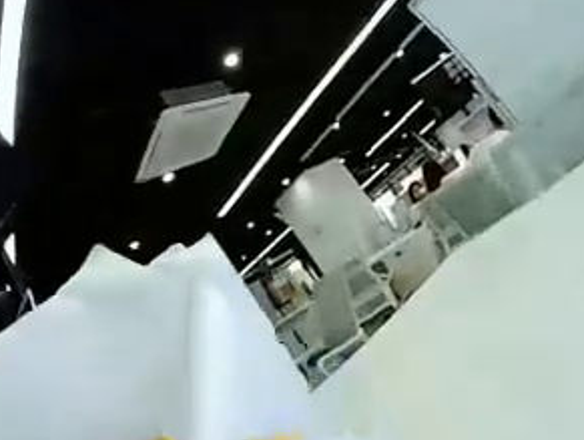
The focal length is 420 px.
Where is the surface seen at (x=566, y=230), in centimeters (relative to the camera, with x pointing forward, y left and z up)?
(48.9, -38.0, -0.5)

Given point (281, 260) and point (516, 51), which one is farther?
point (281, 260)

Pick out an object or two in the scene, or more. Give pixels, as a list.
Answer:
- papers (151, 358)

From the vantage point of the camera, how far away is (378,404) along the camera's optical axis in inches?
16.47

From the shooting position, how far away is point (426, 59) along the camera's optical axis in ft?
17.029

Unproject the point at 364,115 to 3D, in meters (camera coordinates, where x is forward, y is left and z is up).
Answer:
(5.490, -0.992, 1.388)

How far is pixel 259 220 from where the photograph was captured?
566.1 cm

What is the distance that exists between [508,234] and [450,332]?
36.2 centimetres

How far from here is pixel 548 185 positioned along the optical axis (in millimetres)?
920

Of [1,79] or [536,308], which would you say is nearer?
[536,308]

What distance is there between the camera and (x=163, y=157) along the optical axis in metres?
3.508

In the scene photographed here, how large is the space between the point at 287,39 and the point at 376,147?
2.371m

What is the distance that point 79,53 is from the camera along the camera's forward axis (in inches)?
94.75

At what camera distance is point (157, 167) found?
11.788ft

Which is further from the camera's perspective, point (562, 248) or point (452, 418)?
point (562, 248)

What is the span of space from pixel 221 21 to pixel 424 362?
10.472 feet

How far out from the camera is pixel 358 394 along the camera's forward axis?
19.55 inches

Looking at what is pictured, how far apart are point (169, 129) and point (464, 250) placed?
108.35 inches
